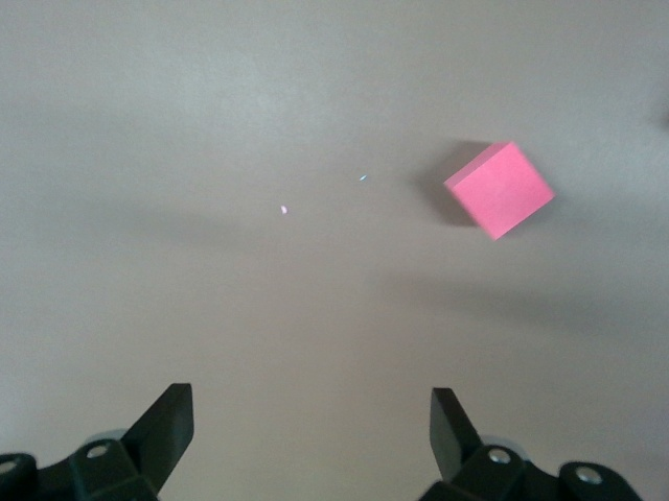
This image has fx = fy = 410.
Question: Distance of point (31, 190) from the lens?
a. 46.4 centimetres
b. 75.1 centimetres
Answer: a

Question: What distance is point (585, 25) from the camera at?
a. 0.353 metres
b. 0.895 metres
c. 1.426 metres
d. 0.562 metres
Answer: a

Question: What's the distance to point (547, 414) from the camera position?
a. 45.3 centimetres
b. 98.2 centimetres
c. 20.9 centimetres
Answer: a

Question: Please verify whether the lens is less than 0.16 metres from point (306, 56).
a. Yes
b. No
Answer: b

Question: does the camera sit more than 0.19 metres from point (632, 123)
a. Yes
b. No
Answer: a

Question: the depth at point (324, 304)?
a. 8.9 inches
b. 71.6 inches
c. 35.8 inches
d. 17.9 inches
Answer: d

